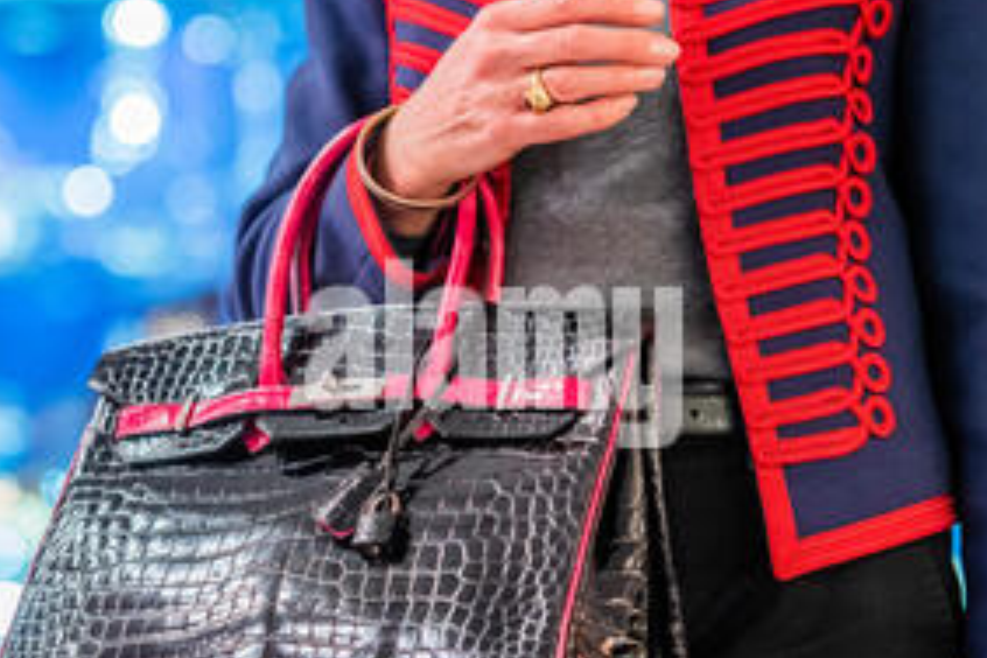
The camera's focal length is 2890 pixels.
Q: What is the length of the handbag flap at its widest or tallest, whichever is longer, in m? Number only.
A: 0.30
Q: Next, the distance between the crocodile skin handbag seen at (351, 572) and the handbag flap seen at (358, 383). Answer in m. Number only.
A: 0.11
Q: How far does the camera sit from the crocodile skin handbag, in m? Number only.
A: 1.64
